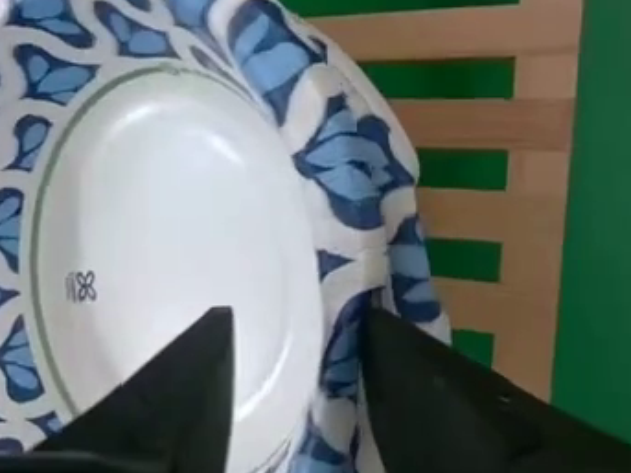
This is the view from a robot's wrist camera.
Work out how far the spot at (628, 142) is from the camera's viewpoint. Answer in a sentence. Answer: Relative to the camera, the spot at (628, 142) sits at a depth of 19cm.
Assess if the spot at (332, 378) is at a larger distance from the camera than the spot at (488, 6). True or false? Answer: false
Could you estimate how far the spot at (403, 19) is from the camera? Answer in a sentence. Answer: The spot at (403, 19) is at a depth of 19cm.
Judging from the image, how far is the spot at (628, 142) from the spot at (403, 19)? Answer in a sentence. Answer: The spot at (628, 142) and the spot at (403, 19) are 8cm apart.
Tell me how far into the scene the spot at (596, 131) sits, measured from the camera. Answer in a sentence. Answer: The distance between the lens and the spot at (596, 131) is 19cm.
